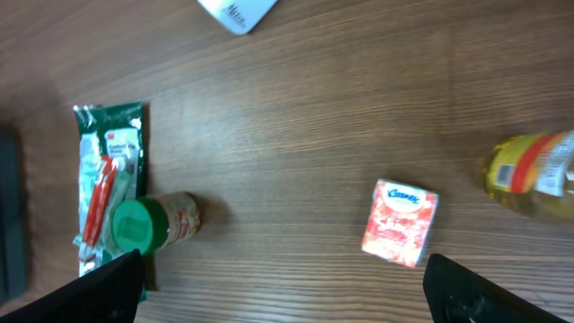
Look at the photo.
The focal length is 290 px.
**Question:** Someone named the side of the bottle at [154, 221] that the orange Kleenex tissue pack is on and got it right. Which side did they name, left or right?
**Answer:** Right

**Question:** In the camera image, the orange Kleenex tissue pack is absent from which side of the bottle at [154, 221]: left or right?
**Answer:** Left

